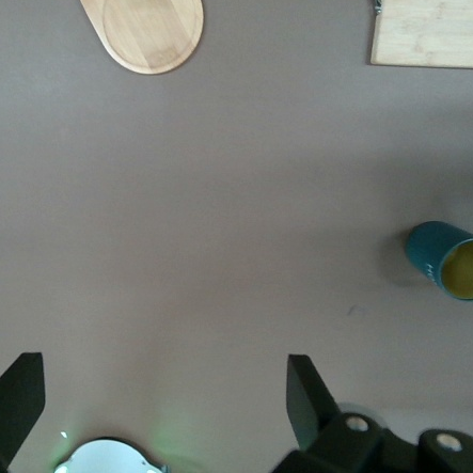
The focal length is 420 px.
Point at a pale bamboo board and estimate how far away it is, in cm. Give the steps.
Position in the image: (141, 3)
Edges: (88, 17), (203, 17)
Size in pixels = 203 - 88 = 115 px
Actual size: about 14.9 cm
Distance from the camera = focal length * actual size / size in pixels = 420 * 14.9 / 115 = 54.4 cm
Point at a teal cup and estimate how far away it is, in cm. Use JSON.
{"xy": [461, 262], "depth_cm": 56.4}
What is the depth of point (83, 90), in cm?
56.3
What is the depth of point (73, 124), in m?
0.575
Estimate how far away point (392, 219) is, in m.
0.589
